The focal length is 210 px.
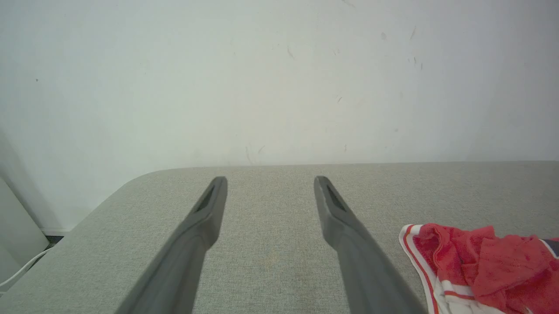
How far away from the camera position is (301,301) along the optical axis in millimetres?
200

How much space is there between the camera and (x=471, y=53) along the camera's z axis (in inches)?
18.26

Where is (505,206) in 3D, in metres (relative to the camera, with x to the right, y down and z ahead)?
(0.302, 0.074, 0.269)

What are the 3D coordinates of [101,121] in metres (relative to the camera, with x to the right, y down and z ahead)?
(-0.455, -0.076, 0.541)

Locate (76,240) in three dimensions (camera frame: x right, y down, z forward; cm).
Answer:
(-28.3, 12.7, 28.8)

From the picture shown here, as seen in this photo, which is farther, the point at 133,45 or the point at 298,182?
the point at 133,45

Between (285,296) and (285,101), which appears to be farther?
(285,101)

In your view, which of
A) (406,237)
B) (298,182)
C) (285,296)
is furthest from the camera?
(298,182)

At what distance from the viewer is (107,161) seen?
0.593 meters

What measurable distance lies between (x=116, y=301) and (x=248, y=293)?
0.134 meters

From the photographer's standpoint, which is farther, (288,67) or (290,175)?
(288,67)

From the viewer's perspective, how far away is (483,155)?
571 mm

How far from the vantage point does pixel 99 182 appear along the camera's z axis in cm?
62.4

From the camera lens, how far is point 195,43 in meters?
0.463

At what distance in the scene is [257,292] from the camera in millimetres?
209

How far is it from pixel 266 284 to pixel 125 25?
56.3 cm

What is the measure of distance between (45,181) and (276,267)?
81.9 centimetres

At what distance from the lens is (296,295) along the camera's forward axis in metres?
0.204

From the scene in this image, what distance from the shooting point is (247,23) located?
44.7 centimetres

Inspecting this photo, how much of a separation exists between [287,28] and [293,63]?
0.232ft

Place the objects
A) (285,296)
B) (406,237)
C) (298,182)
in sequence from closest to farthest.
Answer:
(285,296), (406,237), (298,182)

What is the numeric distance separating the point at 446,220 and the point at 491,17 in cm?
48.5

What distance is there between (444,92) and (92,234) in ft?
2.448
